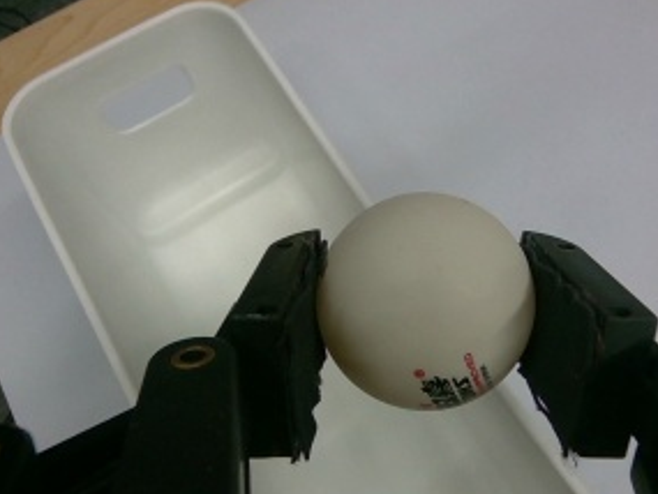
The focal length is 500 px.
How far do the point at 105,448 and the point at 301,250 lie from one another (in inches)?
1.79

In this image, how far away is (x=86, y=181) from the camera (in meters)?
0.24

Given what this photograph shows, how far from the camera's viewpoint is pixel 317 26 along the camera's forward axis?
31.6cm

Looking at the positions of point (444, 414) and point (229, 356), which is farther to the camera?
point (444, 414)

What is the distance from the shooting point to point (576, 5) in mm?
295

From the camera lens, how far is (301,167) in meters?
0.28

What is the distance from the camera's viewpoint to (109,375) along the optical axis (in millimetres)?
256

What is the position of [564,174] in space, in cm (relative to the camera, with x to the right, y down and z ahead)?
(12.6, -3.9, 25.8)

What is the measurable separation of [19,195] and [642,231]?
34.1 cm

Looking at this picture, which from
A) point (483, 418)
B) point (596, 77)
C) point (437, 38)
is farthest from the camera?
point (437, 38)

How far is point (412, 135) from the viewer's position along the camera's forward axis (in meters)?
0.28

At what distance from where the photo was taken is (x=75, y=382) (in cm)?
25.7

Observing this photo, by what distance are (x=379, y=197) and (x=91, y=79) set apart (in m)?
0.14

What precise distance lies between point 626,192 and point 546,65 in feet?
0.29

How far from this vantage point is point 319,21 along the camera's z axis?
12.48 inches

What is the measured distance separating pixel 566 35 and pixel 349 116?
14.0 centimetres

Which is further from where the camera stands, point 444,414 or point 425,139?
point 425,139

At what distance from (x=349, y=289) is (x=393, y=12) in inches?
10.80

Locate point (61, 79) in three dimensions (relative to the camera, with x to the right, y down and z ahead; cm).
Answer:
(-10.2, -6.4, 20.3)

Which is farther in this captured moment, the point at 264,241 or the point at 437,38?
the point at 437,38

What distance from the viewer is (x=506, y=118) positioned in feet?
0.90

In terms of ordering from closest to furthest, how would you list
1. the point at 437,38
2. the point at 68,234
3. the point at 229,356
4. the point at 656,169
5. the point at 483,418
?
the point at 229,356 < the point at 68,234 < the point at 483,418 < the point at 656,169 < the point at 437,38

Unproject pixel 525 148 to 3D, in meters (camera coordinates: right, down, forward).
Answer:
(0.108, -0.054, 0.267)
